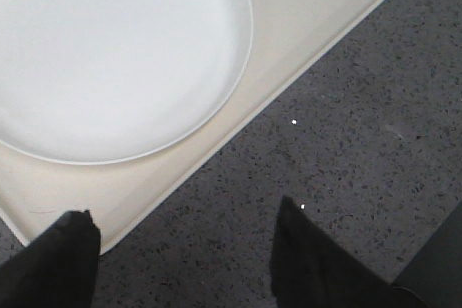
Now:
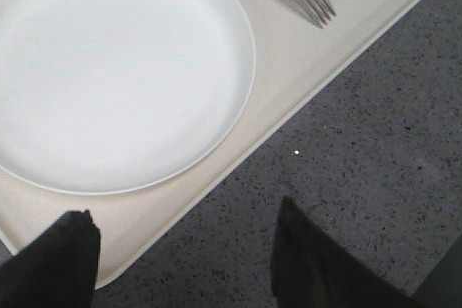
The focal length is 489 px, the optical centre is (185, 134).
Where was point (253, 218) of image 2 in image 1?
[250, 188]
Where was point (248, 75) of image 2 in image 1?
[245, 43]
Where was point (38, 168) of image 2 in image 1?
[31, 138]
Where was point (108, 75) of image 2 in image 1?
[102, 44]
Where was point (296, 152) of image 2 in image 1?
[293, 122]
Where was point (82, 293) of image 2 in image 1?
on the gripper
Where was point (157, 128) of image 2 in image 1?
[152, 98]
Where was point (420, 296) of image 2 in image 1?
[416, 264]
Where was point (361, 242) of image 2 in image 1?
[358, 211]
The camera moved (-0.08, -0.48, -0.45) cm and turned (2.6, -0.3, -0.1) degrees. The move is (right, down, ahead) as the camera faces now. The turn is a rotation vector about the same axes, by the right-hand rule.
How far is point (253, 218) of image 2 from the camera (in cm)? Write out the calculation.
In image 1: (250, 188)
Lens distortion: small
Corrected for the turn = (250, 188) rotated by (-2.6, 0.3, 0.1) degrees = (253, 211)
Shift in y = 211 - 218 = -7 px, too small to triangulate
Estimated depth ≈ 27.6 cm
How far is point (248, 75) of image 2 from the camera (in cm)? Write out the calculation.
In image 1: (245, 43)
Lens distortion: small
Corrected for the turn = (245, 43) rotated by (-2.6, 0.3, 0.1) degrees = (247, 66)
Shift in y = 66 - 75 = -9 px, too small to triangulate
Estimated depth ≈ 29.7 cm
